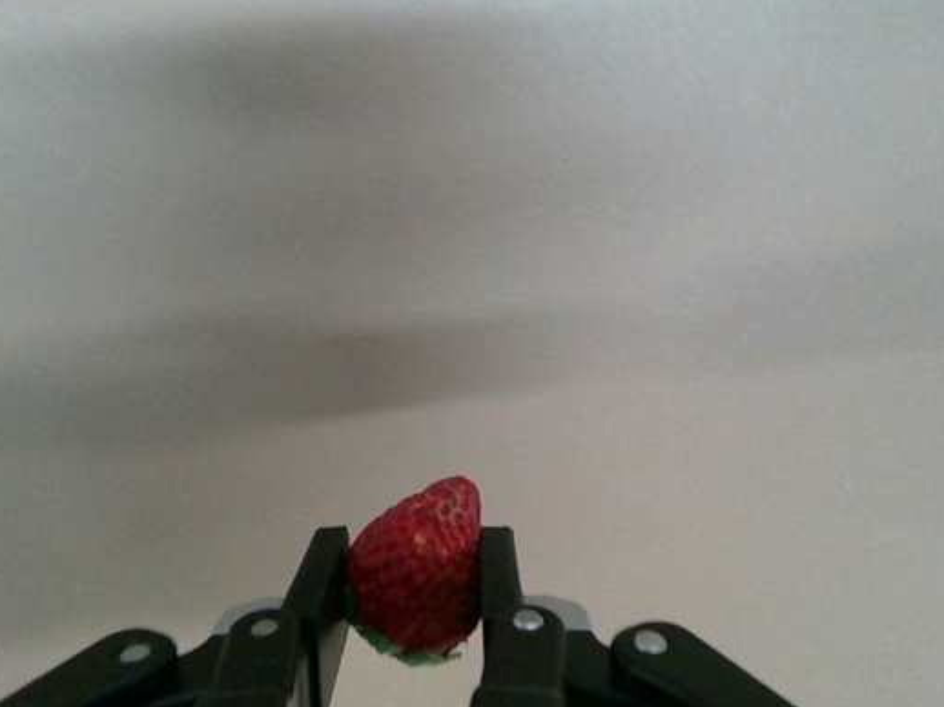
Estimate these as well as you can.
- Quick check: width of the strawberry?
- Close to 0.027 m.
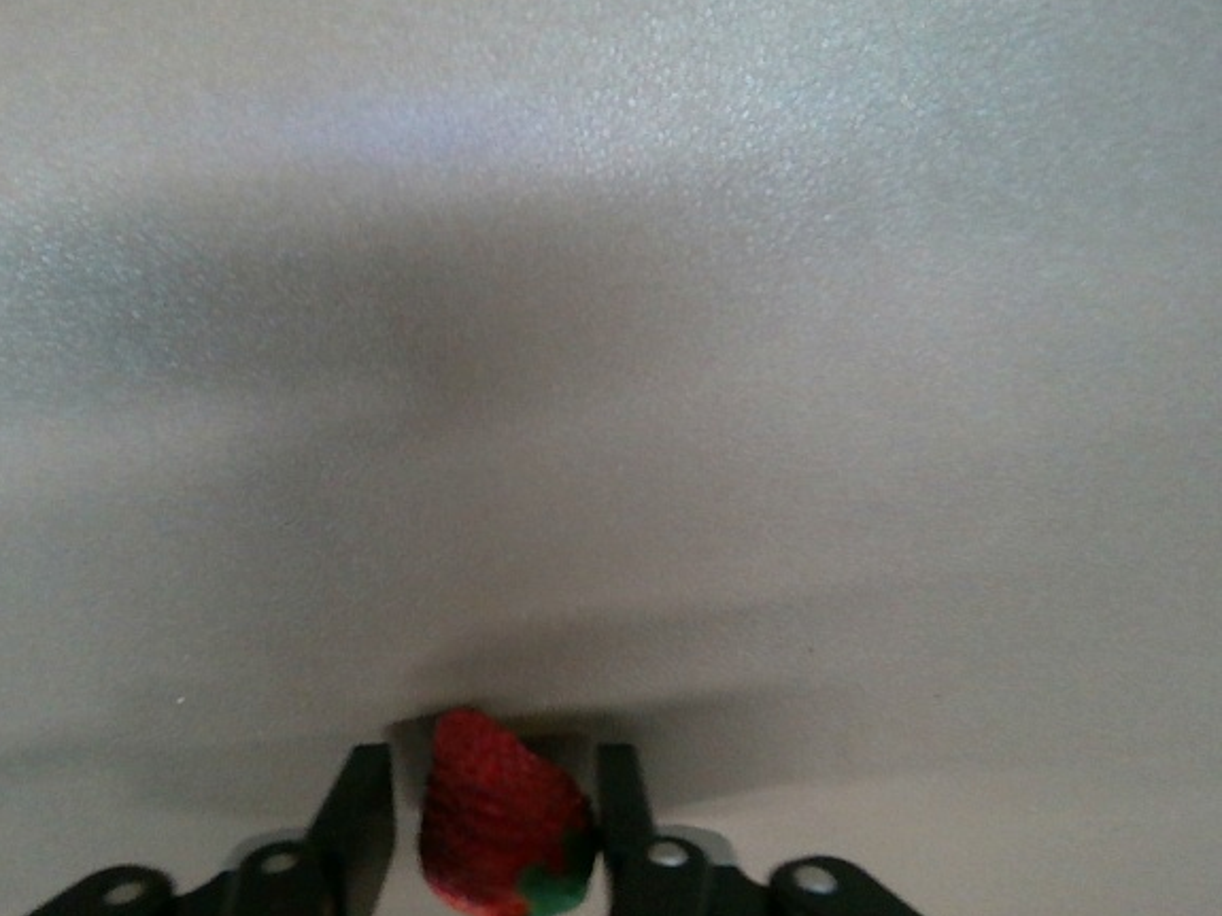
- Quick check: width of the red strawberry?
- Close to 0.033 m.
